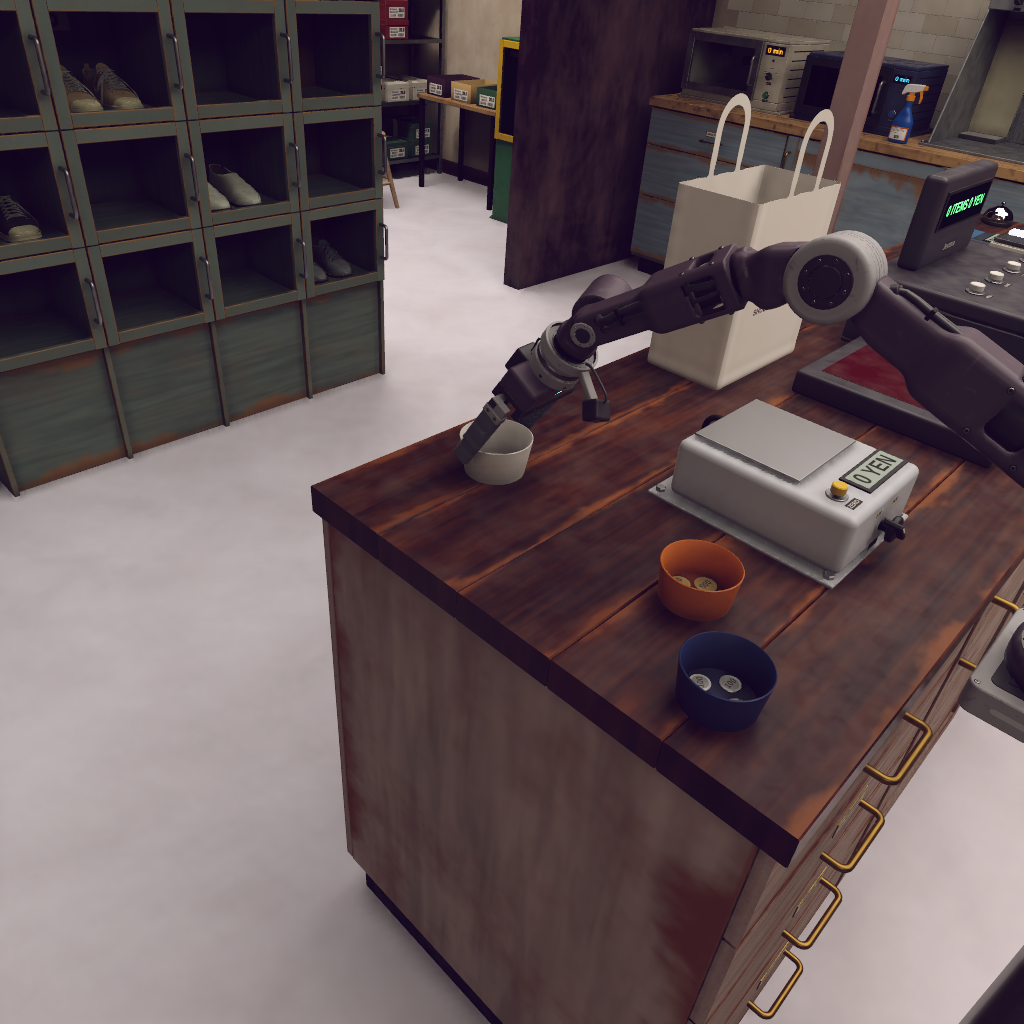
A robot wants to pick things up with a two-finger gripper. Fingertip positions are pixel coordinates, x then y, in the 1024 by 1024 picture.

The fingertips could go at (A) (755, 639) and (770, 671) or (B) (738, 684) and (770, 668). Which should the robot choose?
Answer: B

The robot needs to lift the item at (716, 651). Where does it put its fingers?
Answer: [[670, 700], [769, 719]]

